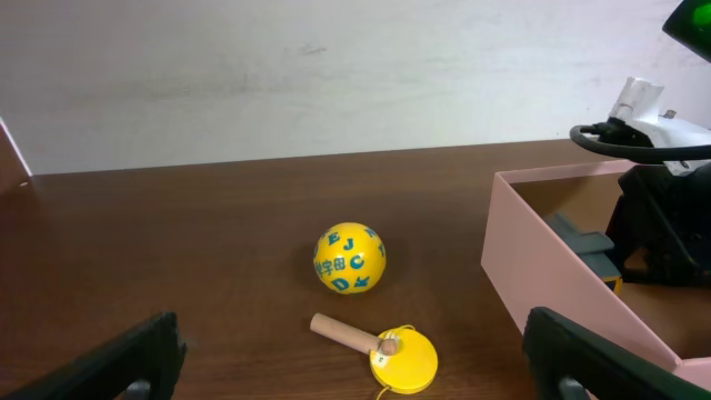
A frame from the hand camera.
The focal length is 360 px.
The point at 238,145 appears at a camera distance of 60.4 centimetres.
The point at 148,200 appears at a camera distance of 51.5 centimetres.
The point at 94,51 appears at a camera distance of 52.0 centimetres.
